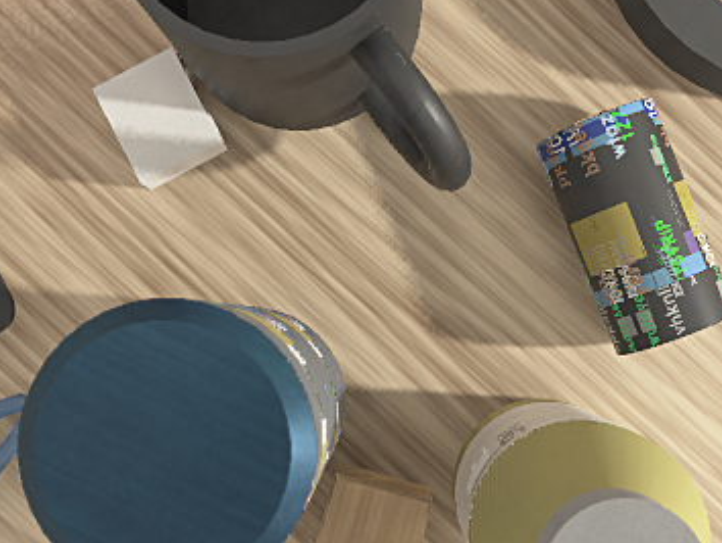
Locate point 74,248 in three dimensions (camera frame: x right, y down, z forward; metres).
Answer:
(-0.082, -0.007, 0.341)

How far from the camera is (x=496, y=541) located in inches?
9.45

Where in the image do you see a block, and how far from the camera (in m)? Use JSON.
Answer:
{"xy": [372, 529], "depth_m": 0.309}

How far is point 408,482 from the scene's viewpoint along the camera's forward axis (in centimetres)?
33.2

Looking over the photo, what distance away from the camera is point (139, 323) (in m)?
0.20

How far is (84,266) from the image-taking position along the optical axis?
341mm

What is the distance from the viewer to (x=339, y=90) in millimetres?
297

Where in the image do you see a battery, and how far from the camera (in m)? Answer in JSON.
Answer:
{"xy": [635, 227], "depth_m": 0.305}

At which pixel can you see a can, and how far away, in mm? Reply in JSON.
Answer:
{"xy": [178, 441], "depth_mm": 204}

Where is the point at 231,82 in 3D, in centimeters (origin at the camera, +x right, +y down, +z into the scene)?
(-3.1, -4.5, 28.3)

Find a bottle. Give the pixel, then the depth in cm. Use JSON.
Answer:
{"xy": [584, 533], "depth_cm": 21.1}

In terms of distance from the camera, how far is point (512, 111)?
340mm

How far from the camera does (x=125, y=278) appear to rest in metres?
0.34

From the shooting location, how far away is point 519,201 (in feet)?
1.11
